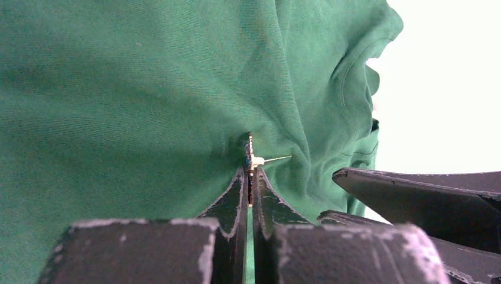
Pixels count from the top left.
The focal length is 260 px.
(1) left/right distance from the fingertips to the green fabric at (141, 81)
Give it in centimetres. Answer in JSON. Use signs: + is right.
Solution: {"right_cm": -4.5}
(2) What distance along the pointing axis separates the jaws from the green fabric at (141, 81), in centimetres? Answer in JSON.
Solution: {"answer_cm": 0.7}
